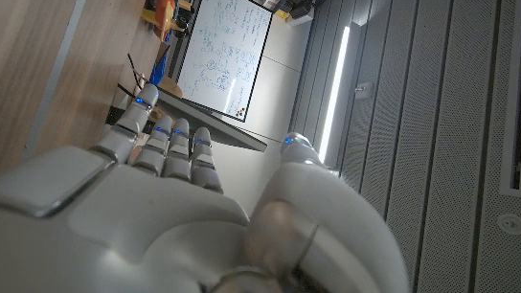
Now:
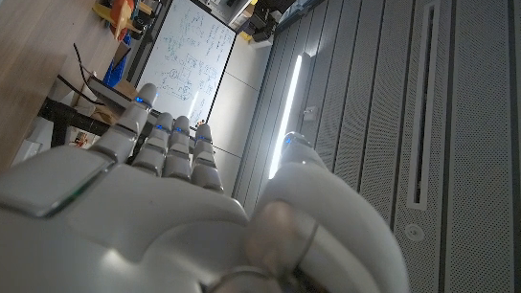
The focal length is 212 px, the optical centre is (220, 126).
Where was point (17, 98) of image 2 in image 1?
[91, 111]
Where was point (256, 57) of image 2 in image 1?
[295, 36]
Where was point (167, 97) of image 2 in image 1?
[205, 88]
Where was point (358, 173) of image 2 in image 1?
[429, 155]
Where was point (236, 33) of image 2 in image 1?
[271, 13]
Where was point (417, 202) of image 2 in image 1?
[515, 188]
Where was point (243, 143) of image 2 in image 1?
[286, 128]
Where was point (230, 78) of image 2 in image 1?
[268, 62]
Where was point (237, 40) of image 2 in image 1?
[274, 20]
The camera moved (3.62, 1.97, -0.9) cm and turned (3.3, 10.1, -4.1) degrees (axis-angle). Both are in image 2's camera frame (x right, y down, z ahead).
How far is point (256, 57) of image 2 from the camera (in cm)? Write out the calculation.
Match in image 1: (295, 36)
Lens distortion: small, but non-square pixels can throw off triangulation
Depth: about 283.2 cm
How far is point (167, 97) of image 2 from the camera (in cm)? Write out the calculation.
Match in image 1: (205, 88)
Lens distortion: small
Without the rotation = (205, 88) rotated by (-3.3, -10.1, 4.1) degrees = (169, 97)
Disparity in x = 169 - 167 = 2 px, too small to triangulate
Depth: about 206.1 cm
